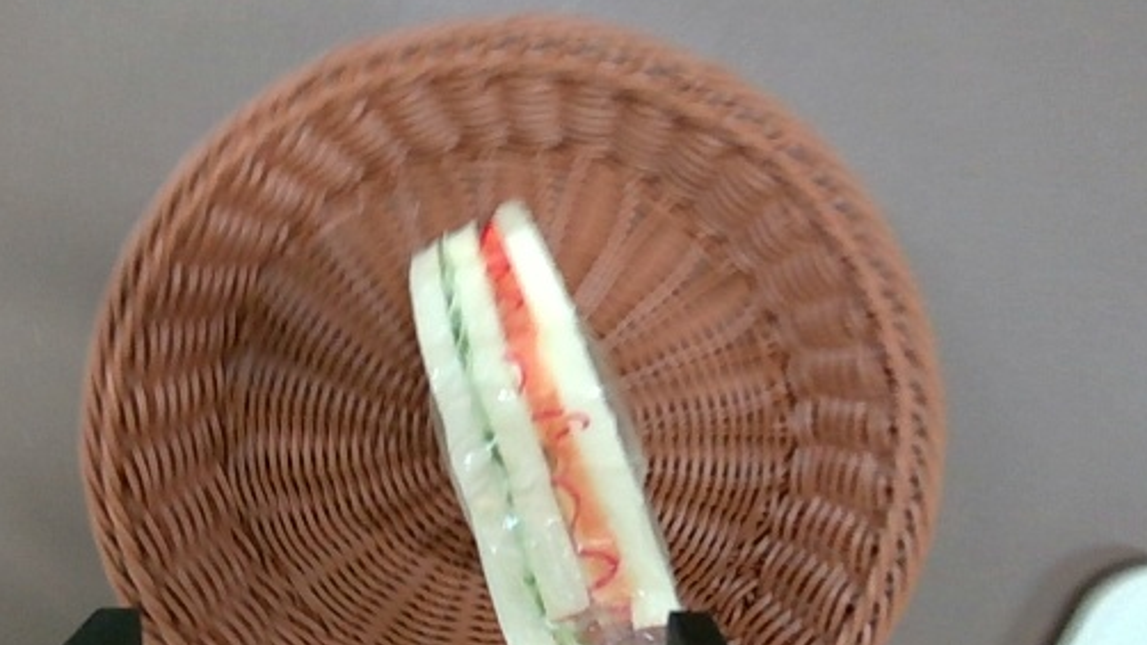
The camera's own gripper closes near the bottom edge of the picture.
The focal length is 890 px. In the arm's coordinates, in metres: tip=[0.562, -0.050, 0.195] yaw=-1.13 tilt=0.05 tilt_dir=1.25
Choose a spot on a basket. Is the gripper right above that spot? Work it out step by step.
Basket: at (241, 467)
Spot straight below the gripper: (444, 475)
Offset right in the picture: about -0.087 m
Offset up in the picture: about -0.022 m
Picture right, in the arm's axes = (cos(yaw), sin(yaw)) = (cos(-1.13), sin(-1.13)) = (0.427, -0.904)
Picture up, in the arm's axes = (-sin(yaw), cos(yaw)) = (0.904, 0.427)
Move = offset right * picture right + offset up * picture up = -0.087 * (0.427, -0.904) + (-0.022) * (0.904, 0.427) = (-0.057, 0.069) m
Goal = tip + move = (0.562, -0.050) + (-0.057, 0.069) = (0.505, 0.019) m
Length of the move = sqrt((-0.057)^2 + 0.069^2) = 0.089 m
Lined up (within 0.02 m)? 0.089 >= 0.02, so no
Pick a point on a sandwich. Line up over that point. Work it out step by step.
Sandwich: at (531, 444)
Spot straight below the gripper: (444, 475)
Offset right in the picture: about 0.024 m
Offset up in the picture: about 0.010 m
Picture right, in the arm's axes = (cos(yaw), sin(yaw)) = (cos(-1.13), sin(-1.13)) = (0.427, -0.904)
Picture up, in the arm's axes = (-sin(yaw), cos(yaw)) = (0.904, 0.427)
Move = offset right * picture right + offset up * picture up = 0.024 * (0.427, -0.904) + 0.010 * (0.904, 0.427) = (0.019, -0.017) m
Goal = tip + move = (0.562, -0.050) + (0.019, -0.017) = (0.581, -0.067) m
Length of the move = sqrt(0.019^2 + (-0.017)^2) = 0.025 m
Lined up to begin with (within 0.02 m)? 0.025 >= 0.02, so no
